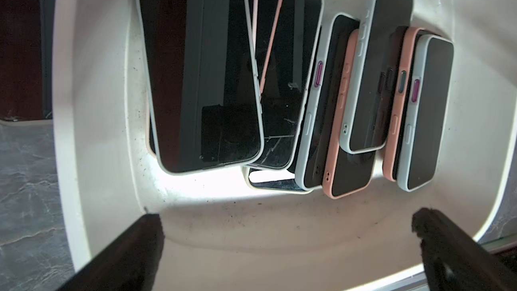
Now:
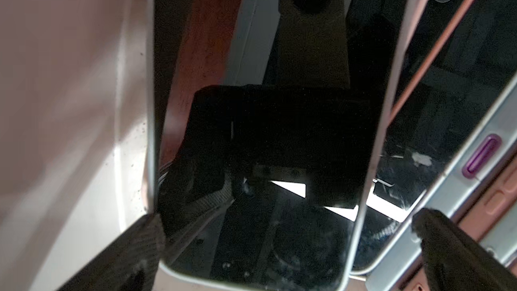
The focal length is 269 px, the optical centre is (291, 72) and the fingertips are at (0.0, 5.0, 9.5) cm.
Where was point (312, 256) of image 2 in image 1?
[242, 134]
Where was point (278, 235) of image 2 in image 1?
[223, 129]
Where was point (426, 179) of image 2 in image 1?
[299, 96]
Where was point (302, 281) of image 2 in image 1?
[241, 150]
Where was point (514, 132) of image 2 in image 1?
[325, 56]
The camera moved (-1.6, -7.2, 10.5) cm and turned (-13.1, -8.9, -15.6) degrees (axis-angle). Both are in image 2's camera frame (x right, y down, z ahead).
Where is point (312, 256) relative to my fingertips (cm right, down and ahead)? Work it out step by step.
In image 1: (242, 134)
Lens distortion: small
Corrected for the turn = (242, 134) rotated by (13.1, 8.9, 15.6) degrees = (279, 62)
Shift in y = 62 - 256 = -194 px
Pixels from centre = 62 - 72 = -10 px
Depth = (focal length × move down - pixels from centre × move ahead) / shift = (269 × (-7.2) - (-10) × 10.5) / (-194) = (-1936.8 - (-105)) / (-194) = -1831.8 / (-194) = 9.4 cm
Right of the camera ≈ 0.8 cm
Down from the camera ≈ 6.0 cm
From the fingertips = (right, down, depth) - fingertips = (0.8, 6.0, 9.4) - (0.0, 5.0, 9.5) = (0.8, 1.0, -0.1) cm
Would the fingertips close on that exact spot? yes
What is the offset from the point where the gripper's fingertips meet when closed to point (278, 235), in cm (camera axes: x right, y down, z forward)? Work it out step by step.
In image 1: (223, 129)
Lens distortion: small
Corrected for the turn = (223, 129) rotated by (13.1, 8.9, 15.6) degrees = (262, 53)
Shift in y = 53 - 235 = -182 px
Pixels from centre = 53 - 72 = -19 px
Depth = (focal length × move down - pixels from centre × move ahead) / shift = (269 × (-7.2) - (-19) × 10.5) / (-182) = (-1936.8 - (-199.5)) / (-182) = -1737.3 / (-182) = 9.5 cm
Right of the camera ≈ -0.5 cm
Down from the camera ≈ 5.4 cm
From the fingertips = (right, down, depth) - fingertips = (-0.5, 5.4, 9.5) - (0.0, 5.0, 9.5) = (-0.5, 0.4, 0.0) cm
Would the fingertips close on that exact spot? yes
